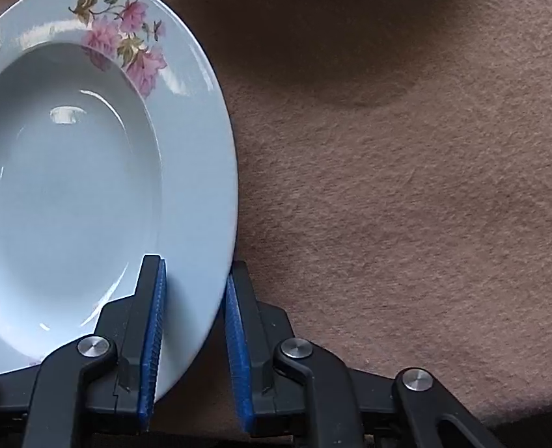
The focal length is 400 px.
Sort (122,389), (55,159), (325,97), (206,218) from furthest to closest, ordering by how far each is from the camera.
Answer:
1. (55,159)
2. (325,97)
3. (206,218)
4. (122,389)

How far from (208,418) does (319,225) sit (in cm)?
8.7

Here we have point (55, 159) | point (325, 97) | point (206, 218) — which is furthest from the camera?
point (55, 159)

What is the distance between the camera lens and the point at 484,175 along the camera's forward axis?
122 millimetres

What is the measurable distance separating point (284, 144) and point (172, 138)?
4.1 centimetres

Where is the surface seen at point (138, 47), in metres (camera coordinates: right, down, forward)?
(-0.046, -0.061, 0.124)

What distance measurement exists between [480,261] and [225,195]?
3.44 inches

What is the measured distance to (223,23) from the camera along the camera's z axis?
0.487ft

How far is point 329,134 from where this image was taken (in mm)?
138

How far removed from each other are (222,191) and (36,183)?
10.6cm

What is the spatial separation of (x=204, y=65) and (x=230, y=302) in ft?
0.231

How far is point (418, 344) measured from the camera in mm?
130

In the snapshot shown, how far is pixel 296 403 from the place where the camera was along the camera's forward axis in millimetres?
76

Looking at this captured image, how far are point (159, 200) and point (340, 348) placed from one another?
0.270 feet

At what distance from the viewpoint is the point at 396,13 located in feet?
0.423

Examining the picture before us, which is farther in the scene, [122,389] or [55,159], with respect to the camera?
[55,159]

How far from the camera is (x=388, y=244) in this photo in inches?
5.21

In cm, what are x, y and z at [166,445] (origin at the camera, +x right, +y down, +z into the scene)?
(-4.2, 9.9, 15.4)

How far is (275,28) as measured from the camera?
5.61 inches

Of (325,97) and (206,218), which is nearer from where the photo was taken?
(206,218)

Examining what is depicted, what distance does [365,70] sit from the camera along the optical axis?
0.133 meters

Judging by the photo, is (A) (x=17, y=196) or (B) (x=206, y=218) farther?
(A) (x=17, y=196)

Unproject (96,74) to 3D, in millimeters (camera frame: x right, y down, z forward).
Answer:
(-71, -60, 142)
